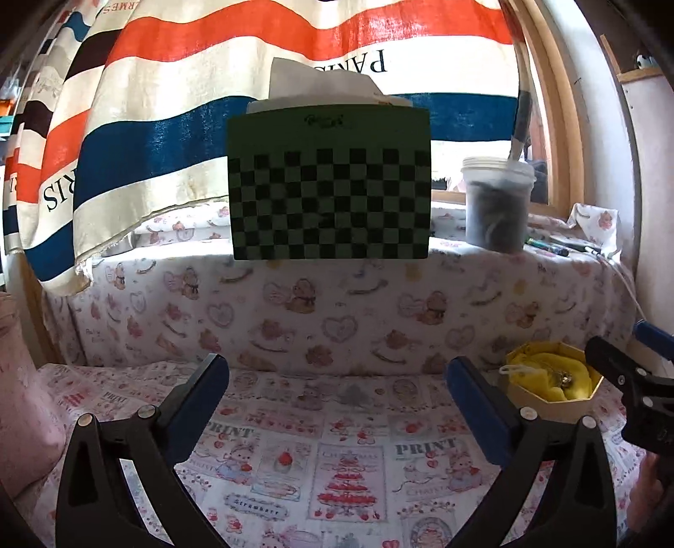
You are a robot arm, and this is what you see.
### Can you measure the patterned bench @ (329, 426) to the point at (380, 389) (centimeters)?
7.3 cm

### farther from camera: the patterned bench @ (329, 426) or the point at (214, 274)?
the point at (214, 274)

### What distance is the point at (385, 125) from the camera at (centimeters)?
17.7 cm

### Say how far the point at (139, 229) is from the point at (494, 433). Answer in centimeters.
50.1 cm

### the point at (380, 389) further than 61 cm from cam
nope

### need distance the point at (214, 274) to the point at (128, 259)
Answer in centimeters.
15.1 cm

### How far does the camera sit from the point at (494, 433) (centimeters)?
5.9 cm

### Distance of the point at (385, 125) relative to the point at (295, 322) (centimeters)?
20.4 cm

